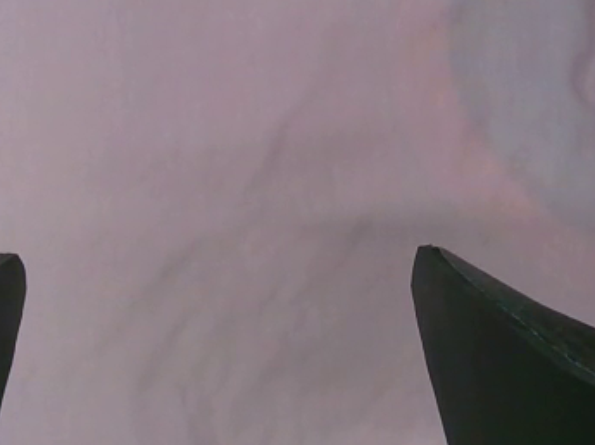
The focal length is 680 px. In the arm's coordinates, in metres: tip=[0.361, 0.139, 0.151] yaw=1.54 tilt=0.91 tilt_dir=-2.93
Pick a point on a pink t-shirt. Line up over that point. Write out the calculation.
Pink t-shirt: pixel (207, 37)
Spot straight below the gripper: (320, 227)
Offset right in the picture ≈ -0.044 m
Offset up in the picture ≈ 0.076 m
Picture right, in the arm's axes = (cos(yaw), sin(yaw)) = (cos(1.54), sin(1.54)) = (0.031, 1.000)
Picture up, in the arm's axes = (-sin(yaw), cos(yaw)) = (-1.000, 0.031)
Move = offset right × picture right + offset up × picture up = -0.044 × (0.031, 1.000) + 0.076 × (-1.000, 0.031) = (-0.077, -0.042) m
Target = tip + move = (0.361, 0.139) + (-0.077, -0.042) = (0.284, 0.097) m
Length of the move = √((-0.077)² + (-0.042)²) = 0.088 m
Lined up to begin with (within 0.02 m)? 0.088 ≥ 0.02, so no
